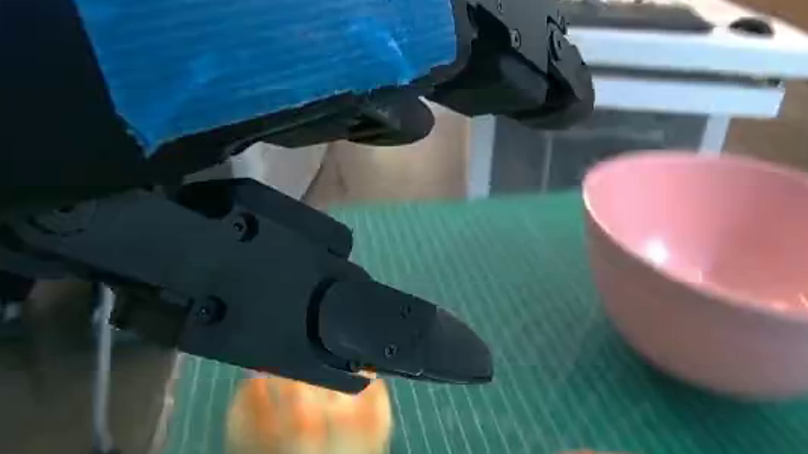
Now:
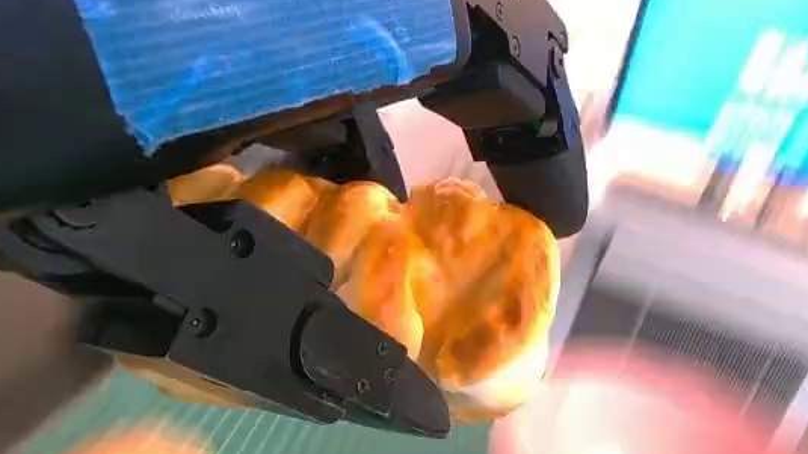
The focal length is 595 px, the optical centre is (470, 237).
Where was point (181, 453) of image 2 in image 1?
hidden
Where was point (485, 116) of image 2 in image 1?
moved
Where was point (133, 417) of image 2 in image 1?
hidden
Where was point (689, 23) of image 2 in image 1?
out of view
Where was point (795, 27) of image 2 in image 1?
out of view
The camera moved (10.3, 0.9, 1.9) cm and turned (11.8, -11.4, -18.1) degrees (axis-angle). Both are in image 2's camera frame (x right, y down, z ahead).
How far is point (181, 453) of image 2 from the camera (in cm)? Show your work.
Match in image 1: hidden, so can't triangulate
Estimated depth: about 26.8 cm
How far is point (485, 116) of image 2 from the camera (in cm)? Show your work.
Match in image 1: it moved, so can't triangulate
Estimated depth: about 14.2 cm
